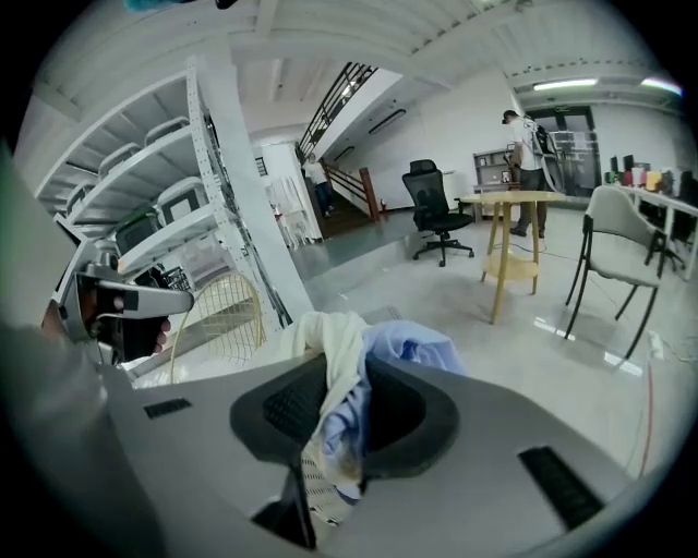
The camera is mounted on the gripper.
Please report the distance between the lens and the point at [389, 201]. Maybe 4419 millimeters.
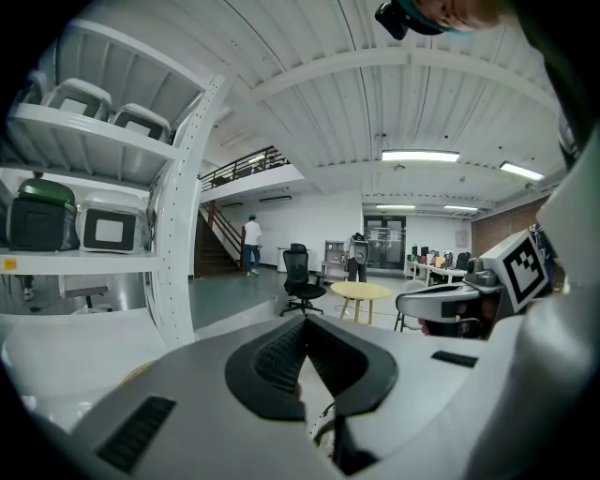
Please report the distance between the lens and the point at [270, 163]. Maybe 3698 millimeters.
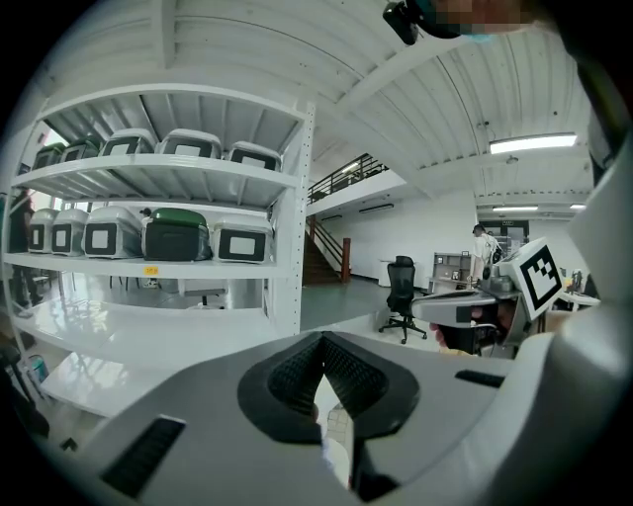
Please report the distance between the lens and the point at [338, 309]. Maybe 2091 millimeters.
